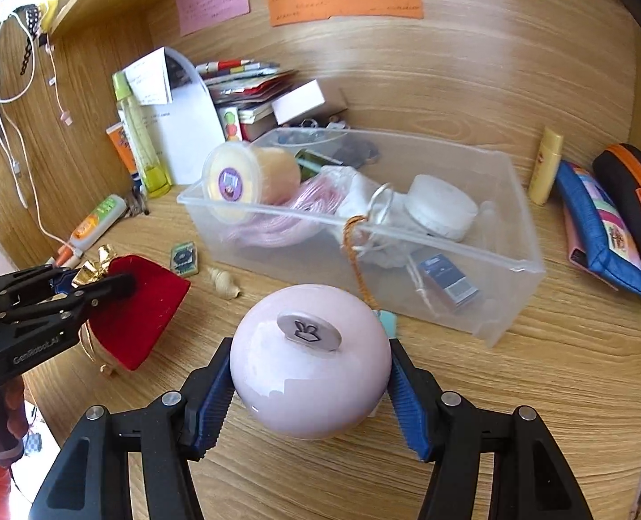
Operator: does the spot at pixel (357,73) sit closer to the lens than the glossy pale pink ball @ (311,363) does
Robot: No
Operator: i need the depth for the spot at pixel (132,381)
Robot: 16.1cm
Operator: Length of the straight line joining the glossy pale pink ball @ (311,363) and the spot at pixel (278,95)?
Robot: 36.2cm
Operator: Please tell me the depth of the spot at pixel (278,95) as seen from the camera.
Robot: 33.0cm
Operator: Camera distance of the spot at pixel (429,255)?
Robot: 13.7cm
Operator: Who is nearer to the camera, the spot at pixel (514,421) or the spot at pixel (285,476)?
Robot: The spot at pixel (514,421)
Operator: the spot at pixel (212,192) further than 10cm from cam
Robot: Yes
